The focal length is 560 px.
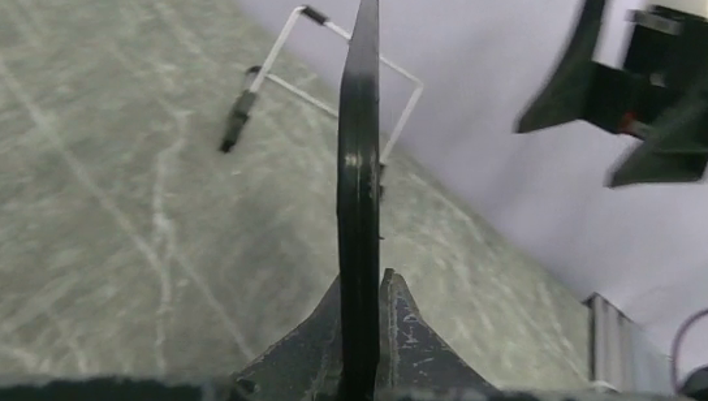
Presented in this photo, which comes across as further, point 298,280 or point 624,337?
point 624,337

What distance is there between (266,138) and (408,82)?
0.803 feet

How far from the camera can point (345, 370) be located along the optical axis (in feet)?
0.274

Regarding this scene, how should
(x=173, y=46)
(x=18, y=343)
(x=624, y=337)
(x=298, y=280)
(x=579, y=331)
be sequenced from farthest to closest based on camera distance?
(x=624, y=337) > (x=579, y=331) > (x=173, y=46) > (x=298, y=280) > (x=18, y=343)

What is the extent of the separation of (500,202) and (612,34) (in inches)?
9.82

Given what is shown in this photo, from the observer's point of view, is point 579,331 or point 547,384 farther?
point 579,331

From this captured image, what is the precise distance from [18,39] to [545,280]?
62.9cm

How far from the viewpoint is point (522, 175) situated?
29.00 inches

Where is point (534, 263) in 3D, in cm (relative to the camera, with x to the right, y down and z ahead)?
(24.4, 8.5, 73.6)

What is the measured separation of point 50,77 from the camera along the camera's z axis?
1.564 feet

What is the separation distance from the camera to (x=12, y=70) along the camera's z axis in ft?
1.501

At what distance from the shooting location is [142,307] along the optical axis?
14.90 inches

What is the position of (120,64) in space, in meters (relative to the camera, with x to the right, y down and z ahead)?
(-0.213, -0.125, 0.538)

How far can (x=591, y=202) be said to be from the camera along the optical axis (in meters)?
0.732

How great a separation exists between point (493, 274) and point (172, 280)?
1.285 feet

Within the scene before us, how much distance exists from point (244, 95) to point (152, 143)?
104mm

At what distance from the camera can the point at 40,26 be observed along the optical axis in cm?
51.3

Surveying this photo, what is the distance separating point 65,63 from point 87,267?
213 mm

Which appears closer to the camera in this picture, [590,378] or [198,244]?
[198,244]

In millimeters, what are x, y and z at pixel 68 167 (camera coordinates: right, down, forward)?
(-206, -24, 425)

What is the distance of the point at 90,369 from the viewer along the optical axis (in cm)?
33.4

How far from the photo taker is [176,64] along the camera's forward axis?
58.7 cm

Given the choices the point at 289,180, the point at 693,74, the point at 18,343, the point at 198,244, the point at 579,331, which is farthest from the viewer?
the point at 579,331
